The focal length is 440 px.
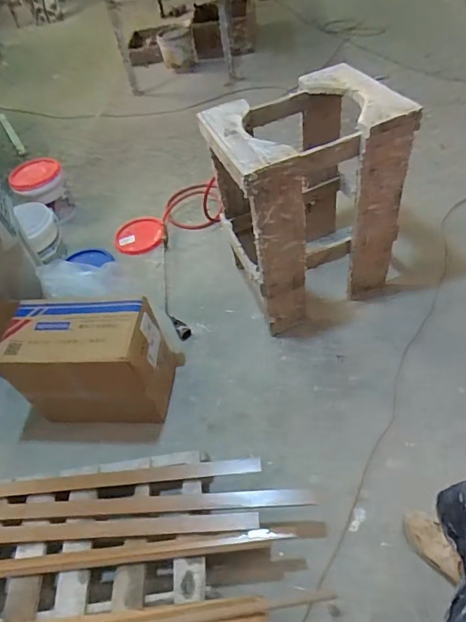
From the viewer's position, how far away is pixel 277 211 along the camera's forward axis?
130.0 centimetres

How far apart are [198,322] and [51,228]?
0.89 metres

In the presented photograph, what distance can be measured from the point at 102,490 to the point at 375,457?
2.719 ft

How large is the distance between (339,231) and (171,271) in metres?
0.83

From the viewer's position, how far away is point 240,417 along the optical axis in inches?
60.20

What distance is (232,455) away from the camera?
4.730 feet

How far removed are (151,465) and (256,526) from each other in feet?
1.17

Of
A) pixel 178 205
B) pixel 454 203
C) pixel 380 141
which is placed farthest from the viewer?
pixel 178 205

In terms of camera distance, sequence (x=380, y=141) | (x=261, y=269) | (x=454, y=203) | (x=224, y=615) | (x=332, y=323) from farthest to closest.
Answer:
(x=454, y=203)
(x=332, y=323)
(x=261, y=269)
(x=380, y=141)
(x=224, y=615)

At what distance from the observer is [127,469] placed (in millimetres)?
1298

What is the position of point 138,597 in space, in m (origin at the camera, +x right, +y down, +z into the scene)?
(-0.230, 0.699, 1.083)

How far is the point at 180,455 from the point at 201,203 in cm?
143.8

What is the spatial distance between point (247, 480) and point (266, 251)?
71.1cm

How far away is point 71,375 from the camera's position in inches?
52.67

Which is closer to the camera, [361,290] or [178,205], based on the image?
[361,290]

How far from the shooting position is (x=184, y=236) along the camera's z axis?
2.21 m

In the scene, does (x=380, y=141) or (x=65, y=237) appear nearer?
(x=380, y=141)

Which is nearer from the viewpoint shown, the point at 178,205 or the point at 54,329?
the point at 54,329

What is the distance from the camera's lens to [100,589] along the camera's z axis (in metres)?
1.24

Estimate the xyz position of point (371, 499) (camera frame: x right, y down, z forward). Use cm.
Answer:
(39.9, 54.5, 128.6)

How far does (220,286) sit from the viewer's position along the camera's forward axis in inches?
76.27

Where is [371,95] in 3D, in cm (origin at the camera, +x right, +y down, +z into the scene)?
(41.6, -65.0, 132.8)

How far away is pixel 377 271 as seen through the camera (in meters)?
1.75
